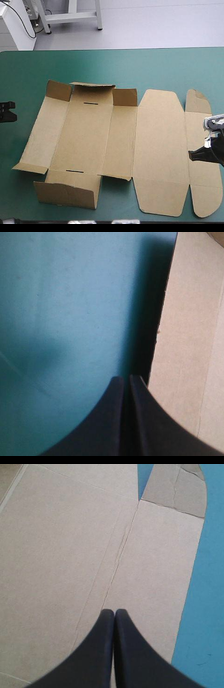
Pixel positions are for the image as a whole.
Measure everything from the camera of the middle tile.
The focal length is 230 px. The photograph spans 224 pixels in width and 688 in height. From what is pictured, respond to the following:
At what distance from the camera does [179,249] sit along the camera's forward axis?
0.224 metres

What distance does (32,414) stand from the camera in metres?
0.186

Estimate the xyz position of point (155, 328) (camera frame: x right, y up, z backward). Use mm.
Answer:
(43, 15, -226)

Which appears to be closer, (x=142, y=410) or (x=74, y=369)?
(x=142, y=410)

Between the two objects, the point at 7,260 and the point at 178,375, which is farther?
the point at 178,375

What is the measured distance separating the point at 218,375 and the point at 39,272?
0.223 metres

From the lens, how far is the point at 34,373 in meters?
0.184

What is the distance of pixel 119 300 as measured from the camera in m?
0.206

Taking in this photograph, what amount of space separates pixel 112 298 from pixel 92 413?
0.136 m

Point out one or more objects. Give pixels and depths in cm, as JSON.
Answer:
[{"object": "box", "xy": [219, 372], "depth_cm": 27.1}]

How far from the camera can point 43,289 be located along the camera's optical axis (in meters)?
0.179

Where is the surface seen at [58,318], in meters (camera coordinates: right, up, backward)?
(-0.042, 0.021, -0.186)

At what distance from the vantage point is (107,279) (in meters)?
0.199

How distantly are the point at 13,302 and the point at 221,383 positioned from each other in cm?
24.0

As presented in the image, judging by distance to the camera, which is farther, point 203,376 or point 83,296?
point 203,376

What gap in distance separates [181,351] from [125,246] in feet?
0.395

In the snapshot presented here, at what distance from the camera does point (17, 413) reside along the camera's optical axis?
0.182 metres

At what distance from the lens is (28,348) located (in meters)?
0.179
